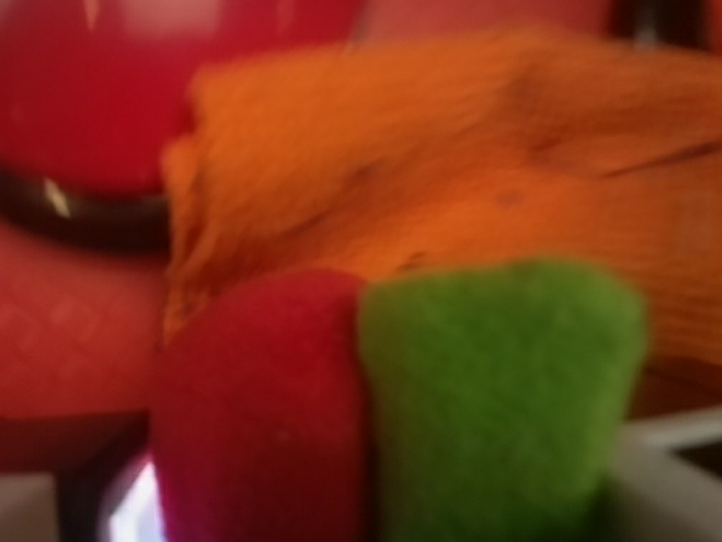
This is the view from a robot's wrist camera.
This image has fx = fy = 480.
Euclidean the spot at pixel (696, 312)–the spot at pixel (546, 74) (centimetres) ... 3.8
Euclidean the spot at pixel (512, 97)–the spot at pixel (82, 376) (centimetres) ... 8.9
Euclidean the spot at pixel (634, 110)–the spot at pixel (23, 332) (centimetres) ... 10.9
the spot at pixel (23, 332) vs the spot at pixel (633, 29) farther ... spot at pixel (633, 29)
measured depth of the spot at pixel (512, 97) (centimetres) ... 6.8
